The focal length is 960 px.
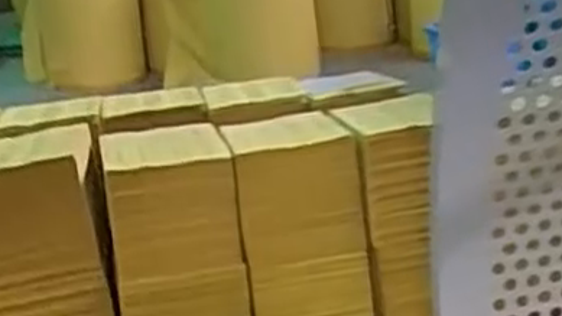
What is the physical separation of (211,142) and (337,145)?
12.6 centimetres

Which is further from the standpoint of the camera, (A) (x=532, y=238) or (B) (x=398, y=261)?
(B) (x=398, y=261)

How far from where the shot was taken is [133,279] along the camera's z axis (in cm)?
90.7

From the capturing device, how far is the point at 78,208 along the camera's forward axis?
0.894 meters

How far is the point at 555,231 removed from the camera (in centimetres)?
75.8

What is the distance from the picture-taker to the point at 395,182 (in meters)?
0.929

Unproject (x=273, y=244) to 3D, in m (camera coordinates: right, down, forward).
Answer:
(-0.006, 0.083, 0.927)

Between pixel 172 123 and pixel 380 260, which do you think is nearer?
pixel 380 260

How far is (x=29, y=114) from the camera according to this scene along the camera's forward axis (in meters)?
1.060

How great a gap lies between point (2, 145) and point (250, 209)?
0.888 feet

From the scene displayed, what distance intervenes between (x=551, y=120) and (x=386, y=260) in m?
0.288

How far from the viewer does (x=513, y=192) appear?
73.6 centimetres

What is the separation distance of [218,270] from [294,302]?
81mm

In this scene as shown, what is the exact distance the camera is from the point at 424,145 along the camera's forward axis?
0.926 meters

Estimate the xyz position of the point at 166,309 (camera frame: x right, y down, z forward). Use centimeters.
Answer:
(-10.6, 14.2, 91.8)

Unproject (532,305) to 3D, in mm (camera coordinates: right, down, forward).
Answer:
(208, 122, 775)

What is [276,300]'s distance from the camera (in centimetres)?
93.6

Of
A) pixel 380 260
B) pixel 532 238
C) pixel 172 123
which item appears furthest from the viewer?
pixel 172 123

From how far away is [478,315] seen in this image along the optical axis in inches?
30.35

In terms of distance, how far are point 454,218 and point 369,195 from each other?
0.189m

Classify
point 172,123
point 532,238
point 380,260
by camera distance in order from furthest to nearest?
1. point 172,123
2. point 380,260
3. point 532,238
